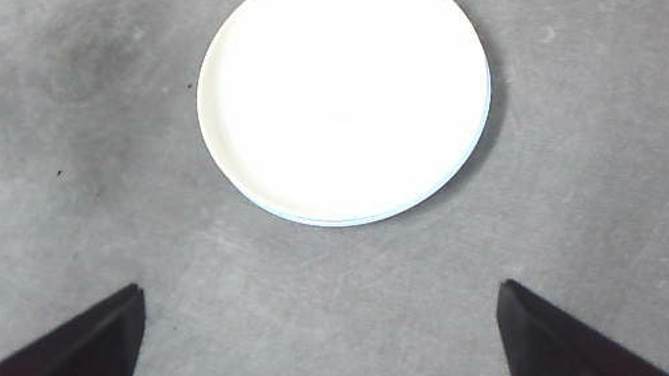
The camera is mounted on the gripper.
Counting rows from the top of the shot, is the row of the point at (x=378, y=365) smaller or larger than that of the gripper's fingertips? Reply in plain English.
The row number is larger for the point at (x=378, y=365).

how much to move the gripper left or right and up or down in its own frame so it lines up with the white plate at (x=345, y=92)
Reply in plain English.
You'd move 0.018 m to the right and 0.042 m down.

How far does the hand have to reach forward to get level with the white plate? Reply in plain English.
That'd be 0.327 m.

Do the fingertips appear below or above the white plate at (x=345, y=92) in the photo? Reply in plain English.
In the photo, the fingertips are below the white plate at (x=345, y=92).

